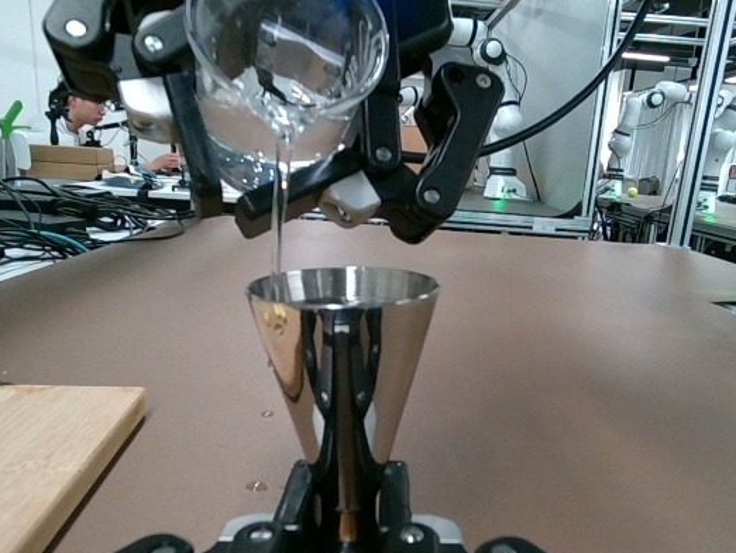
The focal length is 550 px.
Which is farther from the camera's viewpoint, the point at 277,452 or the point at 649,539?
the point at 277,452

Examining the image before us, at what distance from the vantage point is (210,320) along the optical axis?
55.7 cm

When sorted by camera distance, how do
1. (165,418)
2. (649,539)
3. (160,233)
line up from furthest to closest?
(160,233)
(165,418)
(649,539)

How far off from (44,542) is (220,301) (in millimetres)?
411

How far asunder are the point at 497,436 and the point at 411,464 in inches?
2.77

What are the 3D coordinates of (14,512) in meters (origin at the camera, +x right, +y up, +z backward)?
(-0.148, -0.099, -0.229)

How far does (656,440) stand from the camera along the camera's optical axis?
1.176ft

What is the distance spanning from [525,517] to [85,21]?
28.5 centimetres

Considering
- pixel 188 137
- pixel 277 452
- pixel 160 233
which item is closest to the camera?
pixel 188 137

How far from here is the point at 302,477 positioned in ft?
0.487

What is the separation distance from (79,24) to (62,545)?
0.690 feet

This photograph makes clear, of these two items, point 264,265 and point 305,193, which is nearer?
point 305,193

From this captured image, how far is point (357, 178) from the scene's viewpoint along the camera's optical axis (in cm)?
20.8

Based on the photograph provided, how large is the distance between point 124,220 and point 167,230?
0.305 ft

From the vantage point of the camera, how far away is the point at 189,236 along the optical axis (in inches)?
41.33

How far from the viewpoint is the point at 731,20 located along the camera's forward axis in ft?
3.943

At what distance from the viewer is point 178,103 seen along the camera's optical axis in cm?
18.7

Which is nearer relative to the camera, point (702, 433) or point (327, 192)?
point (327, 192)

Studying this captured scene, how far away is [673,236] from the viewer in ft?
4.351

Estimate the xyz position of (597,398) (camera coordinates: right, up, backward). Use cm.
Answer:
(18.0, -9.6, -42.1)

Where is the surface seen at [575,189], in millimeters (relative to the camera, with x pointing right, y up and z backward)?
(776, 323, -2018)

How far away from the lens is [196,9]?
168 mm

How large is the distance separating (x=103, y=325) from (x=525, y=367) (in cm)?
39.4
